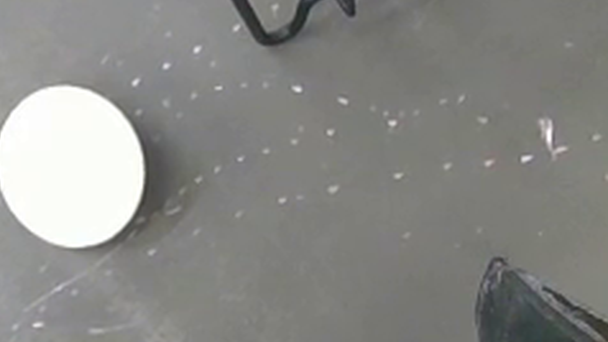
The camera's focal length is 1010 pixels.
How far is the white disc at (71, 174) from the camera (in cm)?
32.8
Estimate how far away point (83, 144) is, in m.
0.322
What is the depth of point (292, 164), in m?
0.329
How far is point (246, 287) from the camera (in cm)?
32.1
